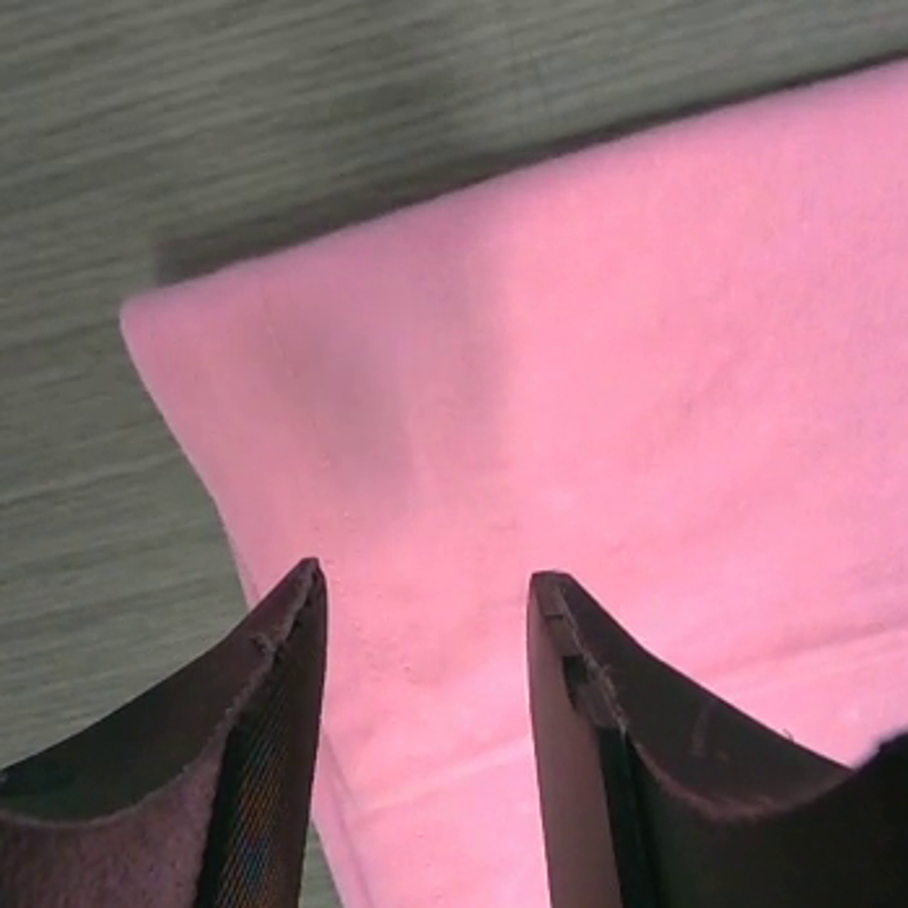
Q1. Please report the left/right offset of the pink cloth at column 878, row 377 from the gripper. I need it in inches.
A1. About 3.2 in right.

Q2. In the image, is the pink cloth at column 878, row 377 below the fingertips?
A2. No.

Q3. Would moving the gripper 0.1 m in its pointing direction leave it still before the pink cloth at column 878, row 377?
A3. No.

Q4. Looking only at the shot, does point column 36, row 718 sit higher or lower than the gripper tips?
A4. Point column 36, row 718 is lower in the shot.

